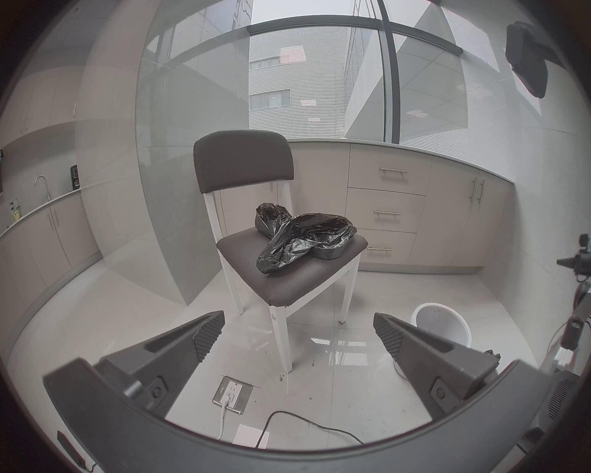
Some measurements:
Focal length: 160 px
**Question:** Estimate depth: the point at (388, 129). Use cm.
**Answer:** About 97.0 cm from the camera.

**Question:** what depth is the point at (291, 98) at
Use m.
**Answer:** It's 1.198 m away.

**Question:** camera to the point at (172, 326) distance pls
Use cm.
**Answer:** About 61.9 cm from the camera.

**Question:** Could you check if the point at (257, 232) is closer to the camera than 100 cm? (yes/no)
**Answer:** Yes.

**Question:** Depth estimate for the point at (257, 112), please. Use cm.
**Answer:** It's 129.1 cm away.

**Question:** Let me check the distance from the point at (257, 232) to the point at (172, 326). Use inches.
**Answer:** roughly 26.1 in

